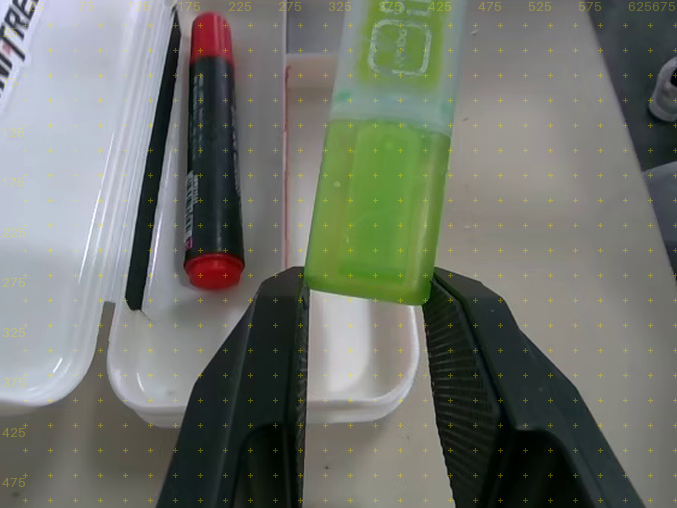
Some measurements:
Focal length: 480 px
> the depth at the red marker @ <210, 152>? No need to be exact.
The camera sees the red marker @ <210, 152> at a depth of 17 centimeters.
